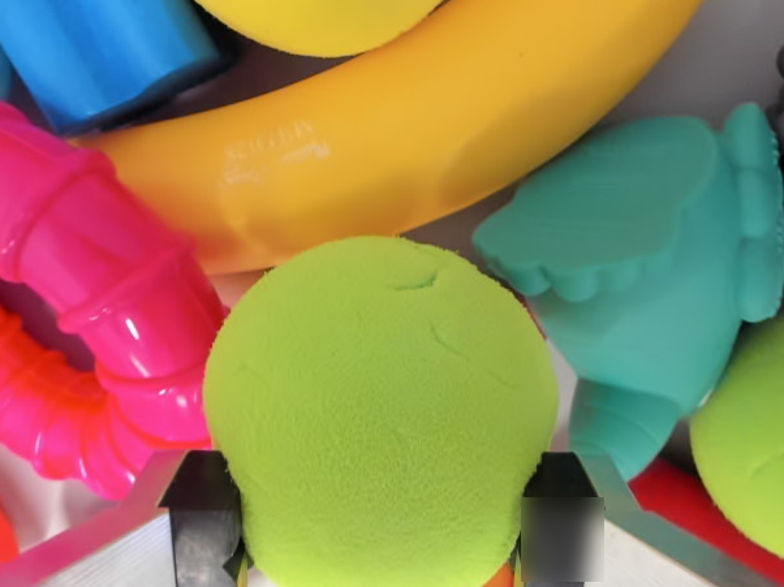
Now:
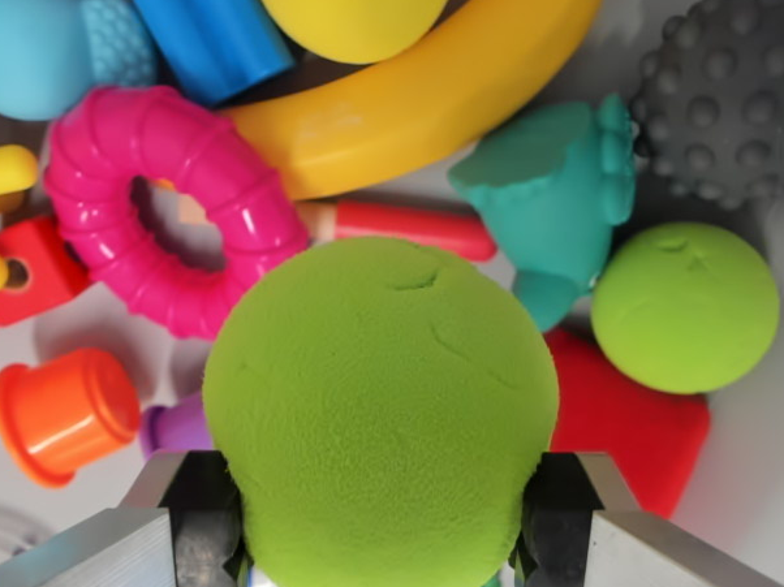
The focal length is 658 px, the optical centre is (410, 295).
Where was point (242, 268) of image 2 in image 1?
[129, 402]
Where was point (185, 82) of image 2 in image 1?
[34, 89]
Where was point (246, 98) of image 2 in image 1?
[157, 112]
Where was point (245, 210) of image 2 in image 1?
[124, 311]
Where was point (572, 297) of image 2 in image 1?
[672, 426]
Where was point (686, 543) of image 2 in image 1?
on the gripper
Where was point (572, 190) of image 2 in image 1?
[694, 270]
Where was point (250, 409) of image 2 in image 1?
moved
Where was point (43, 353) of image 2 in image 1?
out of view
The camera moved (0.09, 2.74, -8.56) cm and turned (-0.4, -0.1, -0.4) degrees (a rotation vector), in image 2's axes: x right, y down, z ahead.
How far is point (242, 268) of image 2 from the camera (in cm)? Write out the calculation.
In image 1: (129, 402)
Lens distortion: small
With the camera's turn undone = (129, 402) rotated by (0.4, 0.1, 0.4) degrees = (130, 395)
Parallax in y = 395 - 268 = 127 px
Pixels from centre = 395 - 295 = 100 px
Depth = (focal length * move down - pixels from centre * move ahead) / parallax = (658 * 2.74 - 100 * (-8.56)) / 127 = (1802.92 - (-856)) / 127 = 2658.92 / 127 = 20.9 cm
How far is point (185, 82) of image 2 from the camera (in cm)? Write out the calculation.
In image 1: (34, 89)
Lens distortion: small
With the camera's turn undone = (34, 89) rotated by (0.4, 0.1, 0.4) degrees = (36, 82)
Parallax in x = 36 - 185 = -149 px
Pixels from centre = 36 - 410 = -374 px
Depth = (focal length * move right - pixels from centre * move ahead) / parallax = (658 * 0.09 - (-374) * (-8.56)) / (-149) = (59.22 - 3201.44) / (-149) = -3142.22 / (-149) = 21.1 cm
